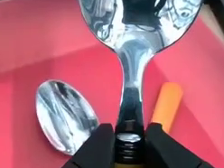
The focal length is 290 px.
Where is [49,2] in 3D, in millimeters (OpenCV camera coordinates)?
(-48, -63, 222)

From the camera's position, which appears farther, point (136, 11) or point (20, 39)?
point (20, 39)

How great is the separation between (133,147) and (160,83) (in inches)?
7.42

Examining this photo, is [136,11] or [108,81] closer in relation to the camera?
[136,11]

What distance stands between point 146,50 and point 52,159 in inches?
5.32

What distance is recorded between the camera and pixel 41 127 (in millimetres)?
224

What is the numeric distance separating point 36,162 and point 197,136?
0.446 ft

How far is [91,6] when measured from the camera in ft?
0.363

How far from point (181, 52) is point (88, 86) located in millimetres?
93

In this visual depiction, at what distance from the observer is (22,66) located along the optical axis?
24.8 centimetres

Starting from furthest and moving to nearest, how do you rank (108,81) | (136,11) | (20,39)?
(108,81)
(20,39)
(136,11)

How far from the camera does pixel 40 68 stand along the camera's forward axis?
0.829ft

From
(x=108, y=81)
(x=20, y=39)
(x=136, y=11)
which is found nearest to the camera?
(x=136, y=11)

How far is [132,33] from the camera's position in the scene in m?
0.113

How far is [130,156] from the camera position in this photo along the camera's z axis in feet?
0.306

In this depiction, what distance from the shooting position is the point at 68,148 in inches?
8.24

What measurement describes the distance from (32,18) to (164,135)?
0.166 m

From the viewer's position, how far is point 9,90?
0.234 metres

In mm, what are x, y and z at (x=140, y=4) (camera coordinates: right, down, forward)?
(11, -30, 113)

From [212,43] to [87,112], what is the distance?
0.118 metres

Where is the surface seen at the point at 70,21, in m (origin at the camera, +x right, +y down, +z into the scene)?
(-0.036, -0.054, 0.249)

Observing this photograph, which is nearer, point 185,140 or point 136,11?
point 136,11

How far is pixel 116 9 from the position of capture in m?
0.112
